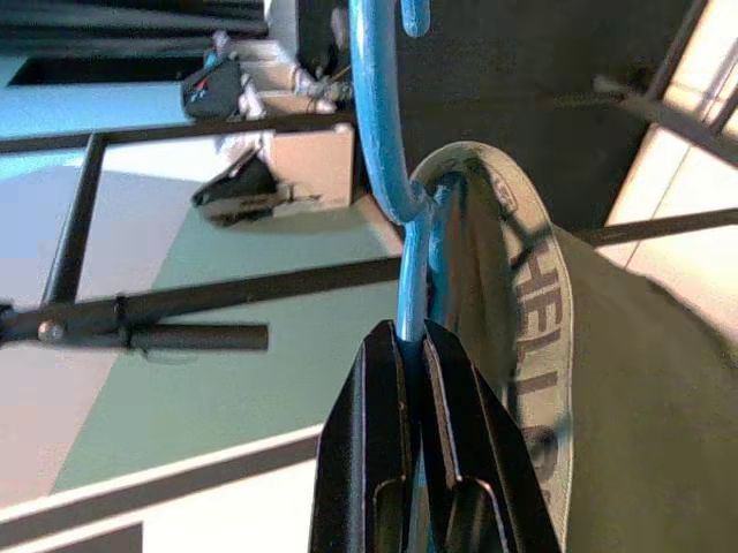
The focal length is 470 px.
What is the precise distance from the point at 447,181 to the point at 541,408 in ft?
0.232

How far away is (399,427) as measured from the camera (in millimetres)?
73

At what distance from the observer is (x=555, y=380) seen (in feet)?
0.430

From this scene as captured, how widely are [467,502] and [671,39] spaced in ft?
2.840

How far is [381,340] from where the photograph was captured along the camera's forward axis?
0.306 feet

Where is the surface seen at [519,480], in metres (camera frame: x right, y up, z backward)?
(0.022, -0.033, -0.068)

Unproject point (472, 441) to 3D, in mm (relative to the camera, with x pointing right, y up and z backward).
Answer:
(16, -28, -72)

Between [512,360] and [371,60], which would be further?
[512,360]

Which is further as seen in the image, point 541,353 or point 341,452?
point 541,353

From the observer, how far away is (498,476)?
0.068 metres

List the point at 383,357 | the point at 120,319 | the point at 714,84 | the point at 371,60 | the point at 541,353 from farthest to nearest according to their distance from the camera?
the point at 714,84 → the point at 120,319 → the point at 541,353 → the point at 383,357 → the point at 371,60

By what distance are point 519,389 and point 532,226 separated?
5.0 centimetres

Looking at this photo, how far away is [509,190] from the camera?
0.474ft

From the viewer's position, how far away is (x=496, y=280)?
143 mm

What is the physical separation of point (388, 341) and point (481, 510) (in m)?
0.036

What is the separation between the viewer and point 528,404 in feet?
0.425

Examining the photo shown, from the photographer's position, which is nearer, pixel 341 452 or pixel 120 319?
pixel 341 452

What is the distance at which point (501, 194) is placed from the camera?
14.5cm

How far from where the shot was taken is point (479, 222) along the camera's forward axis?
142mm

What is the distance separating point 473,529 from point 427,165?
98mm

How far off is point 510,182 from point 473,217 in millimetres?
17

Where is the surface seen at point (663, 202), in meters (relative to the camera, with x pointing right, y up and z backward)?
(0.496, 0.102, -0.775)

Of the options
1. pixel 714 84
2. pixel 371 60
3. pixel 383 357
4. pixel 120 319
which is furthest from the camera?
pixel 714 84
